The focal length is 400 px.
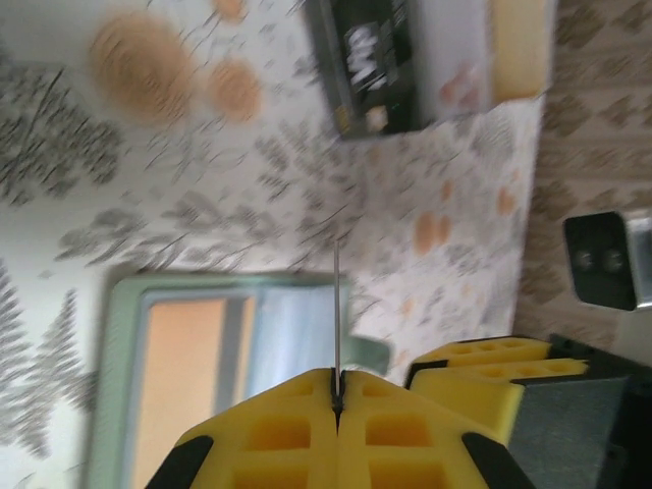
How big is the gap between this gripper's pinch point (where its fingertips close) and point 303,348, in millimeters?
142

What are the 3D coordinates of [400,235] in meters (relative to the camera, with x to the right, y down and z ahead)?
(0.058, -0.008, 0.322)

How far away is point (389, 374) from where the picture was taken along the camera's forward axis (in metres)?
0.339

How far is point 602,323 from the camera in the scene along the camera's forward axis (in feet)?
1.997

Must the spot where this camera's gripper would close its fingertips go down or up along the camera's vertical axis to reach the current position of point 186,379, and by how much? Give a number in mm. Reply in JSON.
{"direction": "down", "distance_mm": 25}

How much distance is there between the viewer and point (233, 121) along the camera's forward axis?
18.7 centimetres

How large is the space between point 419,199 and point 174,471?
309 mm

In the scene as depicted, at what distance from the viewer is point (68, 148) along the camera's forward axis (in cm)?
13.7

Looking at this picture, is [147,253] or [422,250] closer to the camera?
[147,253]

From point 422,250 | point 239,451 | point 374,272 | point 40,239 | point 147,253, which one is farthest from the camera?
point 422,250

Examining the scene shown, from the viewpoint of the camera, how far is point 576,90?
0.642m

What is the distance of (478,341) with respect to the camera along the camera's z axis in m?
0.186

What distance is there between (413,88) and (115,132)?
0.147 metres

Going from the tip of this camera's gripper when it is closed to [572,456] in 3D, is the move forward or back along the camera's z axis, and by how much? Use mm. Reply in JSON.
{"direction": "forward", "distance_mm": 36}

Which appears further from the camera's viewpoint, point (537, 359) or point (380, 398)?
point (537, 359)

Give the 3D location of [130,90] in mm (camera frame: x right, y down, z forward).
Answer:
(-76, -59, 150)

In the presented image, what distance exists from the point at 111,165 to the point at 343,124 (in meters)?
0.132

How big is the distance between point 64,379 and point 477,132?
1.345 ft

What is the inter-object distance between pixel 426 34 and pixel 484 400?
17.5 cm

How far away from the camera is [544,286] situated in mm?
663

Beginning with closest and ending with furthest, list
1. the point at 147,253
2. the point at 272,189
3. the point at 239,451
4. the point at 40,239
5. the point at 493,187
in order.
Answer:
the point at 239,451
the point at 40,239
the point at 147,253
the point at 272,189
the point at 493,187

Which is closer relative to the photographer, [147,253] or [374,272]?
[147,253]

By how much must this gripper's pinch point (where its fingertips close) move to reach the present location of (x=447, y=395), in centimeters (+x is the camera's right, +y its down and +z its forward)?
(4.1, 2.0, 4.8)

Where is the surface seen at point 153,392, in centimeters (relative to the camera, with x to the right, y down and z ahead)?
(-7.3, 6.1, 16.3)

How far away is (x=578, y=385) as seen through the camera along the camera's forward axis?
0.129 metres

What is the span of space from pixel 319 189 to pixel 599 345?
595 mm

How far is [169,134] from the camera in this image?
0.537ft
